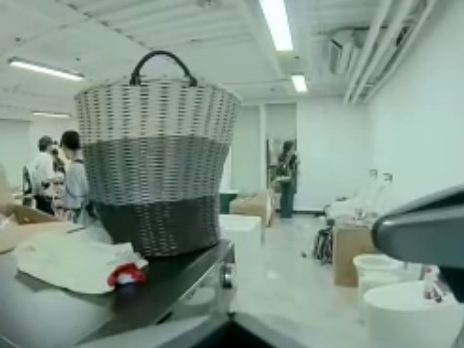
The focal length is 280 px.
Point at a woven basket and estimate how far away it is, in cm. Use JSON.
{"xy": [154, 136], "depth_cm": 60.8}
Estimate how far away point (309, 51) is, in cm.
357.0
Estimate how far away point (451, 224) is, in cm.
12.9
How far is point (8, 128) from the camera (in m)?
4.48
